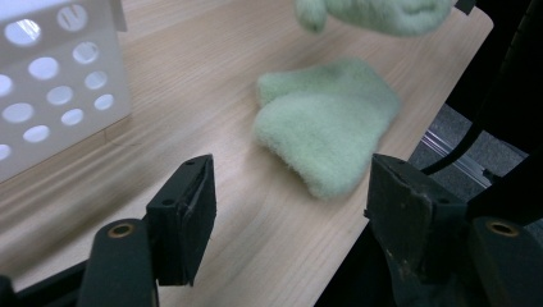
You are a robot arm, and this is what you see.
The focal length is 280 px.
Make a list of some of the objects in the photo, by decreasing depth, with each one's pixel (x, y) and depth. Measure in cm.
- light green fuzzy sock: [327, 122]; 15.5 cm
- white perforated plastic basket: [63, 76]; 10.7 cm

